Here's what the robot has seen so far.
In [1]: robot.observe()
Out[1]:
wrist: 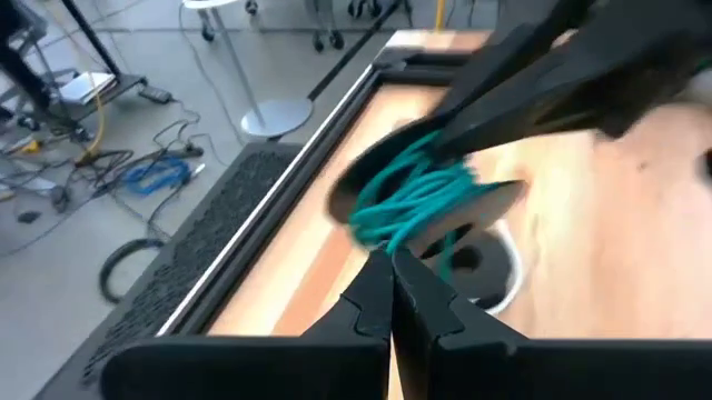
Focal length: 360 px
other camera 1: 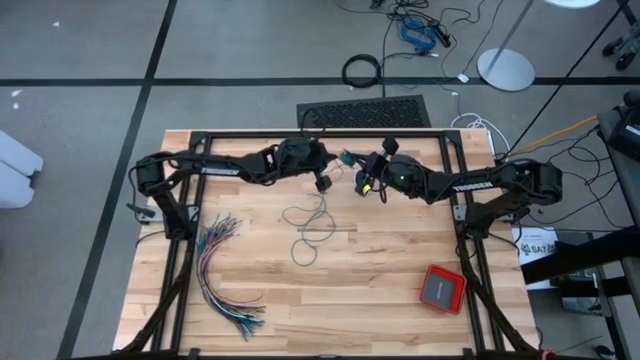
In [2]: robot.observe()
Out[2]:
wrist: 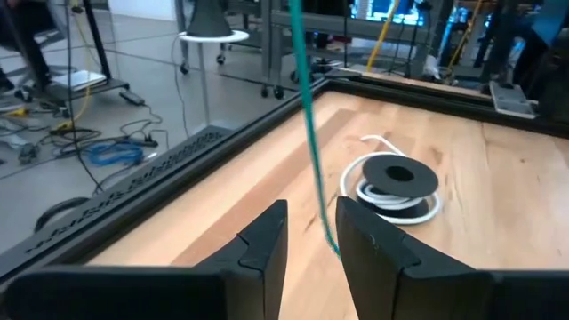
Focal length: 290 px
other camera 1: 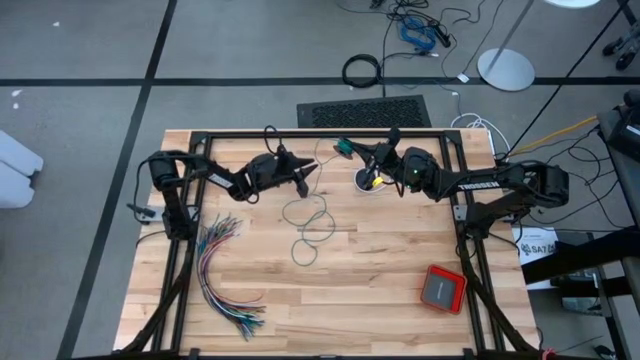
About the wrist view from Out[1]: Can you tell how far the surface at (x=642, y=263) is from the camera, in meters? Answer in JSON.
{"result_m": 0.27}
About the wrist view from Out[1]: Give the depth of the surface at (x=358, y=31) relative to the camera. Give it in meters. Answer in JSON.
{"result_m": 2.60}
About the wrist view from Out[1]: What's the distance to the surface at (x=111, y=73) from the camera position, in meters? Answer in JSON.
{"result_m": 2.32}
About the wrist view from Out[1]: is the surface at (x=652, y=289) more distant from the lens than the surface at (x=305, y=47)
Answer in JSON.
{"result": false}
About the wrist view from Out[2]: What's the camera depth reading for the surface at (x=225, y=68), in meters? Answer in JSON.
{"result_m": 3.37}
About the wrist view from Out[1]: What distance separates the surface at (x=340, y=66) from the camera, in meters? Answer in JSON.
{"result_m": 2.27}
